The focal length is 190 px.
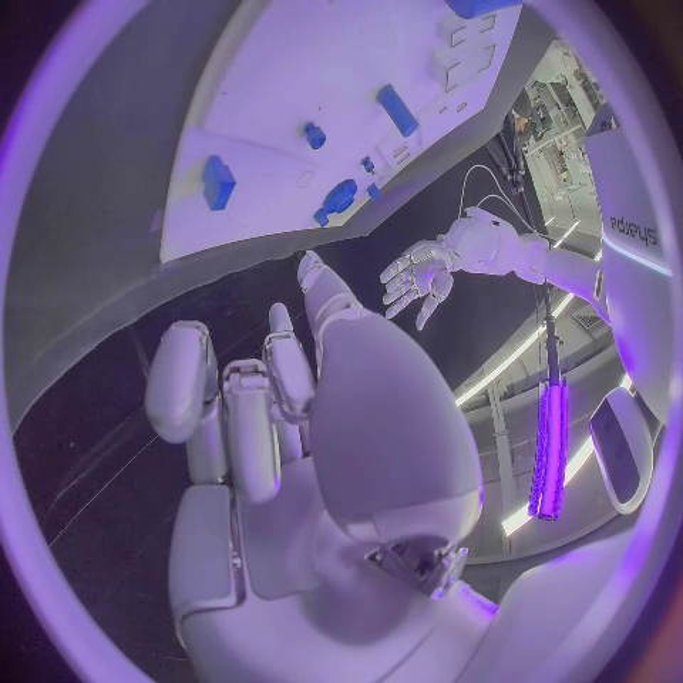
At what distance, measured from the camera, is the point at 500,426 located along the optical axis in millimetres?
1842

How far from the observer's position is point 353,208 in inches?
15.13

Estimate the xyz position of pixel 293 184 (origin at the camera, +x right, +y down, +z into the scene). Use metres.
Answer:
(-0.045, -0.137, 0.182)

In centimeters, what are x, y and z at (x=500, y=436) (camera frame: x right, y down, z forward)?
(204.8, 95.5, 175.5)

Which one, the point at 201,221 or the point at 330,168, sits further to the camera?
the point at 330,168

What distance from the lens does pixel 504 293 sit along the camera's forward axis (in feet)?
3.284

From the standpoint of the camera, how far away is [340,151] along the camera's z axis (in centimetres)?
17.4

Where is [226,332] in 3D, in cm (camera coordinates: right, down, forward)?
(-42.7, -2.5, 69.0)

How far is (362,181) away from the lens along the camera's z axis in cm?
28.2

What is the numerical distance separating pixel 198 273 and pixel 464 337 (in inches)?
55.36

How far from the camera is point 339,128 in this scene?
138mm

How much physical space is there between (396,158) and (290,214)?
0.614 feet

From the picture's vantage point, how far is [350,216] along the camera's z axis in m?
0.430

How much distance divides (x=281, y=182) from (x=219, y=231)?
7.4 centimetres

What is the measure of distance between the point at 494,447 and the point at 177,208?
3.212 meters

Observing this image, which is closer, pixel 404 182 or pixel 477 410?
pixel 404 182

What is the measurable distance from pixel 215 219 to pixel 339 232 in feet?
1.315

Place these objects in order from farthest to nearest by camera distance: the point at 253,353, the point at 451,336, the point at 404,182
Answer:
1. the point at 451,336
2. the point at 253,353
3. the point at 404,182

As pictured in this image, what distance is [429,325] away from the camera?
3.773ft

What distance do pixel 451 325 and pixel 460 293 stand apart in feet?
0.570

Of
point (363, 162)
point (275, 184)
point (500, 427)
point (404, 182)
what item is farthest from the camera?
point (500, 427)

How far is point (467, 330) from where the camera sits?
1.119m

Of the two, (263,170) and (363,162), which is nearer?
(263,170)
